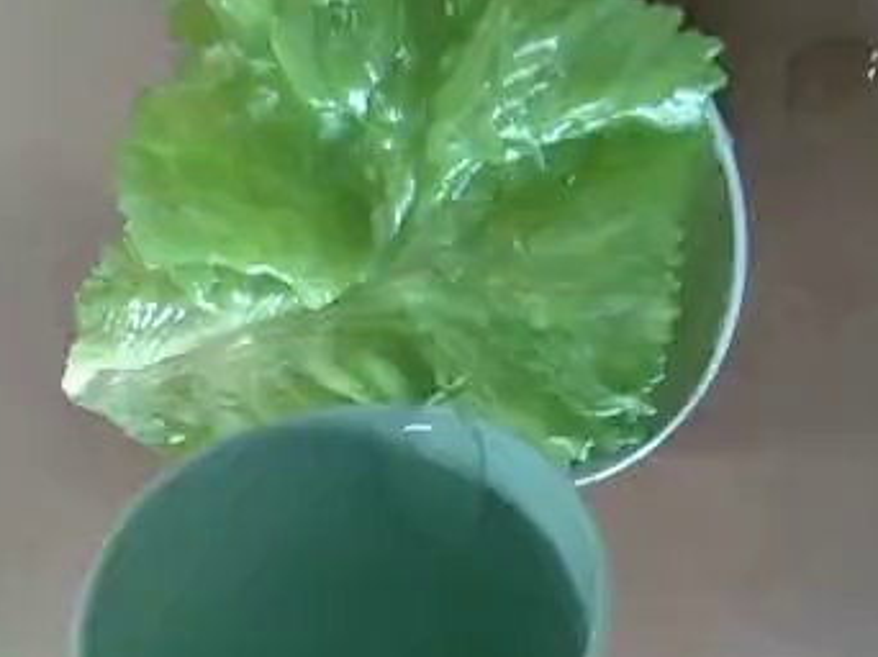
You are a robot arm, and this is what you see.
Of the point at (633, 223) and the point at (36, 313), the point at (633, 223) is higher.
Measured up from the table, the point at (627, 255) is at 0.048 metres.
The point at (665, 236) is 0.046 metres above the table.
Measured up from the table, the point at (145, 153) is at 0.074 metres.
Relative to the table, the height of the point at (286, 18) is 0.062 metres.
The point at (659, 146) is 0.046 metres above the table.
